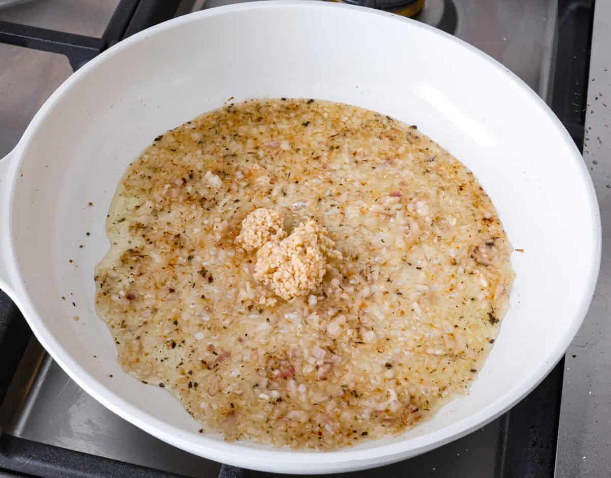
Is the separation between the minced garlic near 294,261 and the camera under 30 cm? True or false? false
